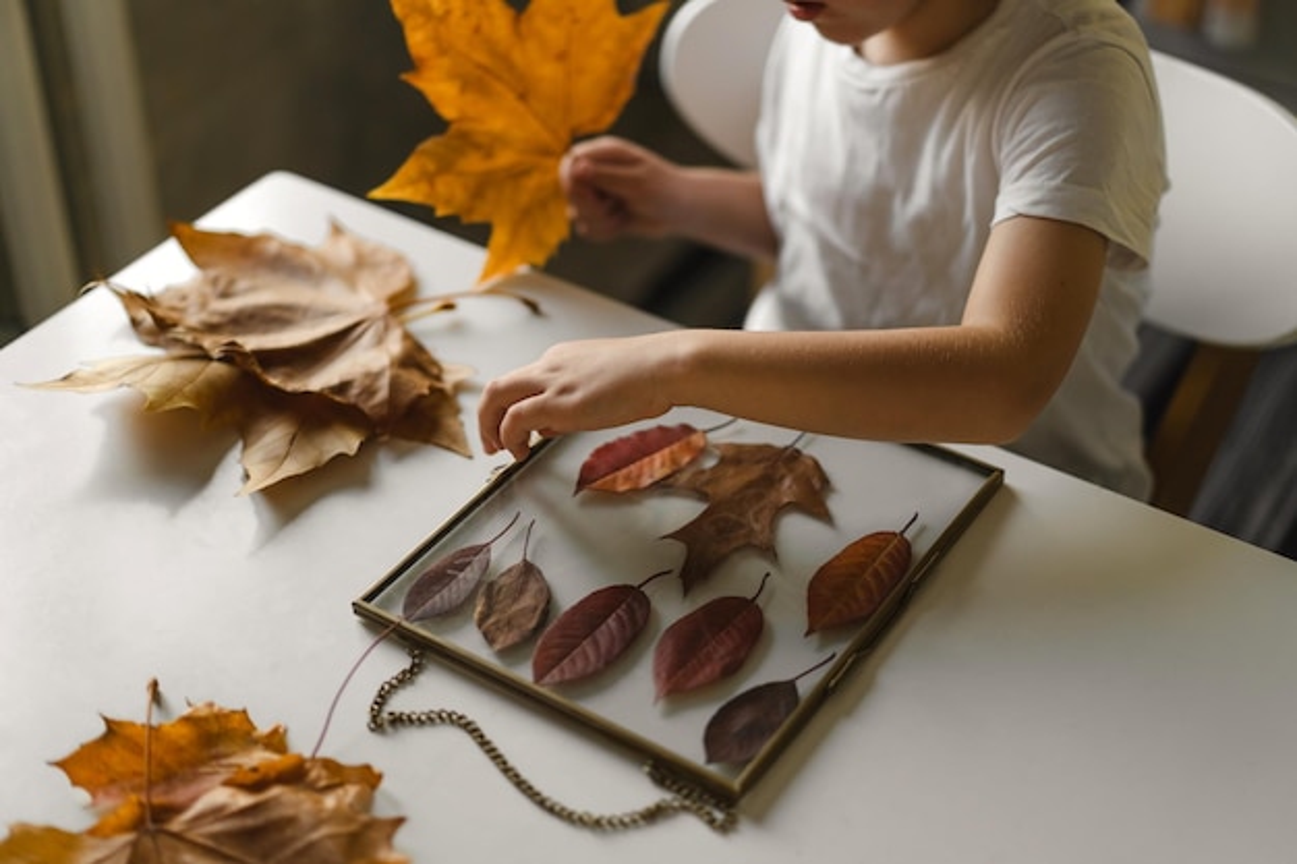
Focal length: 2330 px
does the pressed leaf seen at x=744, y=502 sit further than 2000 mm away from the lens No
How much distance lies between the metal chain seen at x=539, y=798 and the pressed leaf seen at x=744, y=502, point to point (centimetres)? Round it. Approx. 19 cm
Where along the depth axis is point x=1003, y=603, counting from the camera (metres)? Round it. Approx. 1.01 m
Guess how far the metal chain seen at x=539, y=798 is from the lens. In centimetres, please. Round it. Approx. 92 cm
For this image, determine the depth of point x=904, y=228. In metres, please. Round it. Approx. 1.25 m
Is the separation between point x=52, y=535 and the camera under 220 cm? Yes
